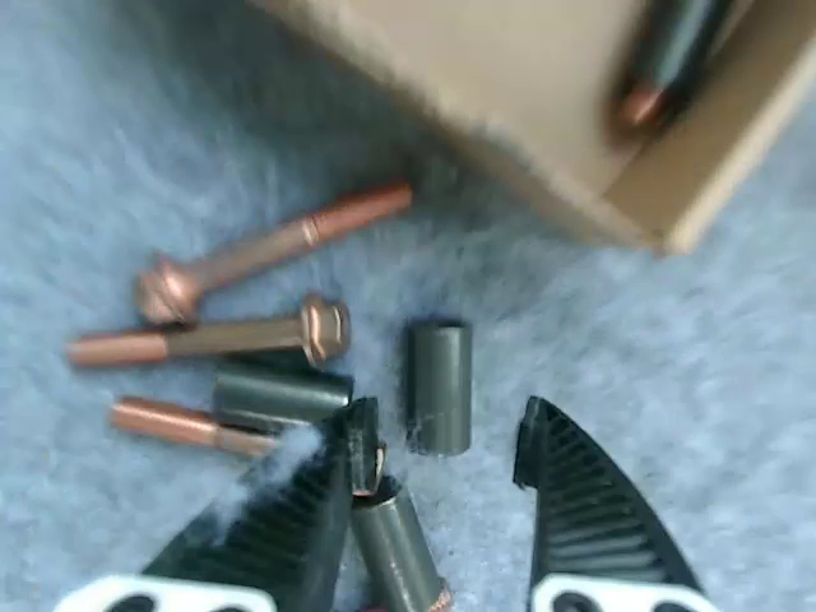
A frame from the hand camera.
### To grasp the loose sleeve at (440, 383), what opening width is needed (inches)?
0.7 in.

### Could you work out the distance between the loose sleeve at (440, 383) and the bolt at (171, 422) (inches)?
2.8 in.

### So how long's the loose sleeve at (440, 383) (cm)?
3.5 cm.

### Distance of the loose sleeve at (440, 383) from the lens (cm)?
14.6 cm.

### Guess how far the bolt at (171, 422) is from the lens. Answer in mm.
152 mm.

